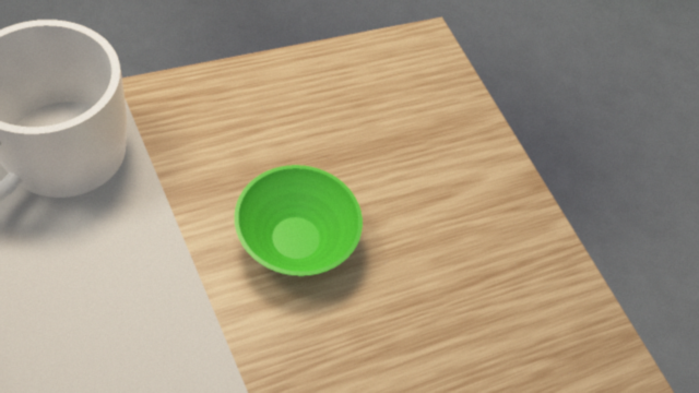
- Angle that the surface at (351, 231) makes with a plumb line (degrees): 35
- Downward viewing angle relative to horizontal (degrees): 56
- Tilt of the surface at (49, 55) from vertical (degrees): 2
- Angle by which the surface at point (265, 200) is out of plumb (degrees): 42
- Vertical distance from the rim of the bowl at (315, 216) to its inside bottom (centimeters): 2.7
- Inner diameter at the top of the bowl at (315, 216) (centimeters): 8.0
